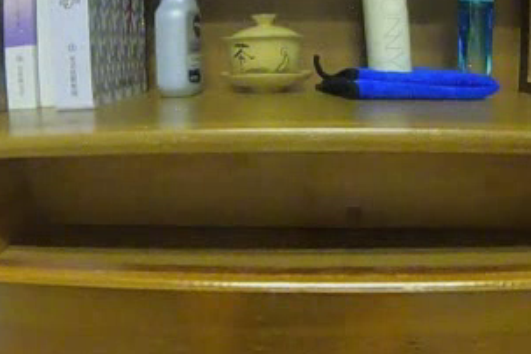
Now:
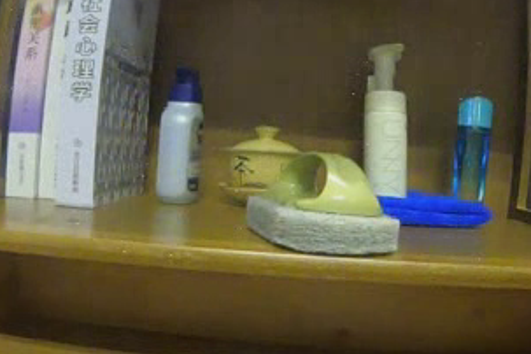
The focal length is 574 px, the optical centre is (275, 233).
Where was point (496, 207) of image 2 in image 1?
[505, 80]
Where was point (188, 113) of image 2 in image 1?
[182, 7]
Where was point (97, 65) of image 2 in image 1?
out of view
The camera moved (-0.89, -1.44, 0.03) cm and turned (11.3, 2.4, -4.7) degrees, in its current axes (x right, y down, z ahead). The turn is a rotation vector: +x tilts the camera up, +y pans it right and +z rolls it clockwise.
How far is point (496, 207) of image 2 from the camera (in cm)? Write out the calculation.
Same point in image 1: (505, 80)
Lens distortion: too large to triangulate
Depth by eye ≈ 65.2 cm
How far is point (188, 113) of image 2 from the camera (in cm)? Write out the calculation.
Same point in image 1: (182, 7)
Lens distortion: too large to triangulate
Depth by eye ≈ 49.3 cm
